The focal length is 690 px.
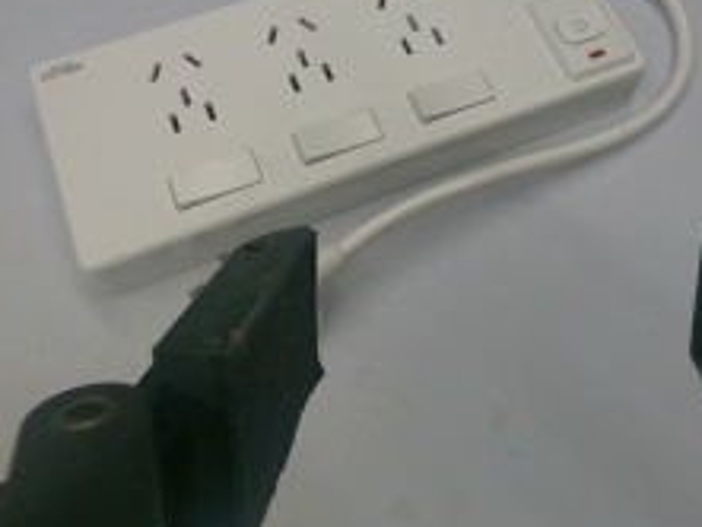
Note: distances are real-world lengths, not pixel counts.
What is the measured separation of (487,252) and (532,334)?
0.034 metres

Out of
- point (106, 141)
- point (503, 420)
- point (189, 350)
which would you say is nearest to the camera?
point (189, 350)

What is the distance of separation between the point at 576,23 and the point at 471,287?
4.26 inches

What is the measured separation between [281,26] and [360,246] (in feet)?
0.304

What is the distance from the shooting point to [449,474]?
226 mm

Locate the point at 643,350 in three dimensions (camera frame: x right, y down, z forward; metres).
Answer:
(0.103, 0.031, 0.233)

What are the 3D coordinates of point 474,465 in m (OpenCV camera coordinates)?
(0.041, 0.066, 0.226)

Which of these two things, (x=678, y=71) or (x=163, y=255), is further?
(x=678, y=71)

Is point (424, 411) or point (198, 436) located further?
point (424, 411)

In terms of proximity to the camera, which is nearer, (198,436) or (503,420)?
(198,436)

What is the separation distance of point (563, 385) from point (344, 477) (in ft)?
0.260

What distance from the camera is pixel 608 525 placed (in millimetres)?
216

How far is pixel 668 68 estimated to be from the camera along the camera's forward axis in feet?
0.887

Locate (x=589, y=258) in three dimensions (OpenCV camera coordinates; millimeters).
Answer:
(88, -2, 246)

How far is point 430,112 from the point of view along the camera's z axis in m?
0.242

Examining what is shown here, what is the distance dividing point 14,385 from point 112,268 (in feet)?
0.174

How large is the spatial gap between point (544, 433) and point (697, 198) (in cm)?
10.9

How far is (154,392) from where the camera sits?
0.075 meters

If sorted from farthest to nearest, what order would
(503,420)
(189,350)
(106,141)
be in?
1. (106,141)
2. (503,420)
3. (189,350)

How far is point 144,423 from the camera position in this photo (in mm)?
68

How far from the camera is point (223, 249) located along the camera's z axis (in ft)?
0.826

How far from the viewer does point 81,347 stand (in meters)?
0.251

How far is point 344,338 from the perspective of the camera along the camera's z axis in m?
0.244
